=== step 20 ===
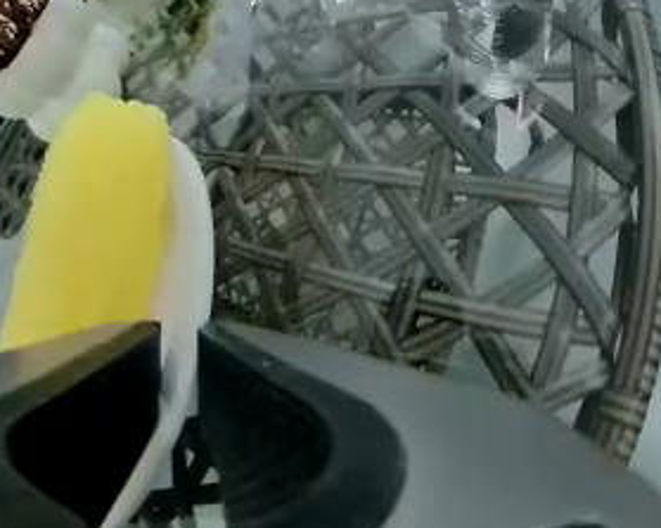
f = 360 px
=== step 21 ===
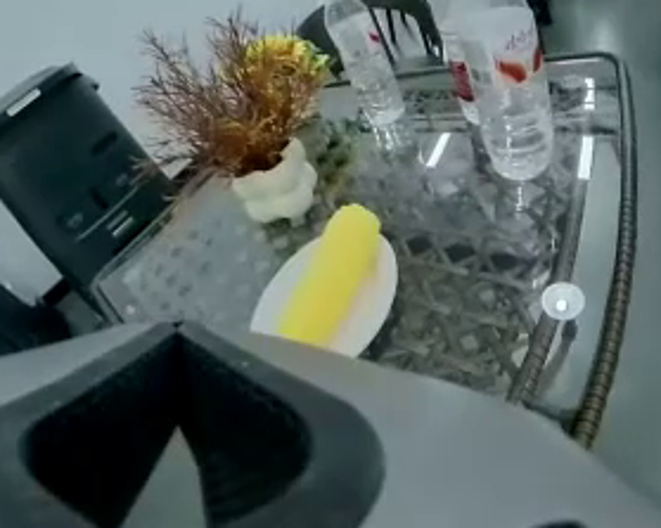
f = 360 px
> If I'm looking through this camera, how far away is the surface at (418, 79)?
about 0.597 metres
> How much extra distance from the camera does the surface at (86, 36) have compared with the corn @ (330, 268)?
about 1.028 metres
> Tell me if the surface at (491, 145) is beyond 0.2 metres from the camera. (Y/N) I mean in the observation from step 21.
Y
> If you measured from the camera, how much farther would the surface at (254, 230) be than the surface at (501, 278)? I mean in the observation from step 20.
about 0.038 metres
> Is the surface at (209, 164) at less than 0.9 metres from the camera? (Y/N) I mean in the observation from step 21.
Y
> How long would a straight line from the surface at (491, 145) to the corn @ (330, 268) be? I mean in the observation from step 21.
about 0.208 metres
